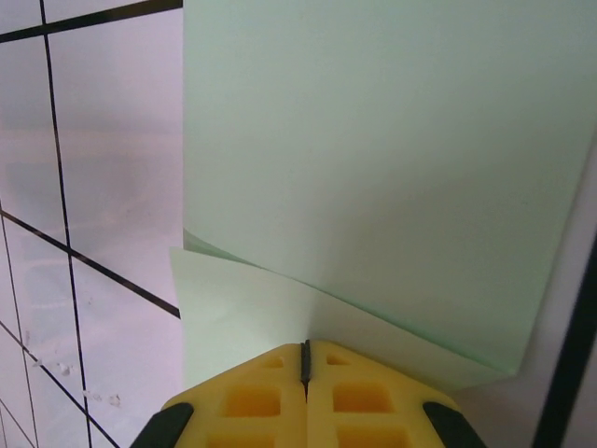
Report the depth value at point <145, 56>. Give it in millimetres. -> about 117 mm
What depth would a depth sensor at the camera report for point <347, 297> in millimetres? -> about 87 mm
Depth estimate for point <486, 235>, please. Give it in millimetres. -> about 67 mm
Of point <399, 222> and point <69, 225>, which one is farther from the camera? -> point <69, 225>
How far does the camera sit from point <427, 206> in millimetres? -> about 72 mm
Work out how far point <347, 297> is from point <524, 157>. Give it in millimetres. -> about 47 mm
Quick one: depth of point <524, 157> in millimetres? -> about 61 mm
